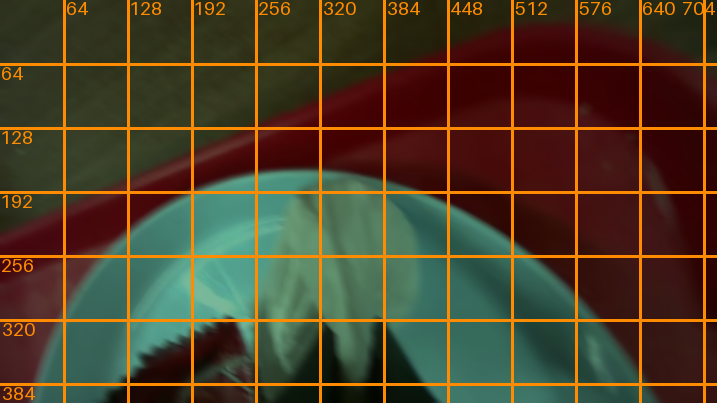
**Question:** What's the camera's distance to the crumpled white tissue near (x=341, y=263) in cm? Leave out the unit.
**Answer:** 8.9

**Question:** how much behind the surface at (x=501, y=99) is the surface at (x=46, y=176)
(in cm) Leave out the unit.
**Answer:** 5.2

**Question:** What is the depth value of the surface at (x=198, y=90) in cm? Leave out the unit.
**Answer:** 14.1

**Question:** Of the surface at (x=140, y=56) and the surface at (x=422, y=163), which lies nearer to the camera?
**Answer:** surface at (x=422, y=163)

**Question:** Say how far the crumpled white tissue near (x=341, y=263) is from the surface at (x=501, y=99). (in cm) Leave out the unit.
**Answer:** 6.8

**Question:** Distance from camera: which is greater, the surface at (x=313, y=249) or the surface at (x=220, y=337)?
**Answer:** surface at (x=220, y=337)

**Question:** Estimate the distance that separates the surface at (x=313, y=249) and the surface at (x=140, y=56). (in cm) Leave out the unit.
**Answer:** 12.3

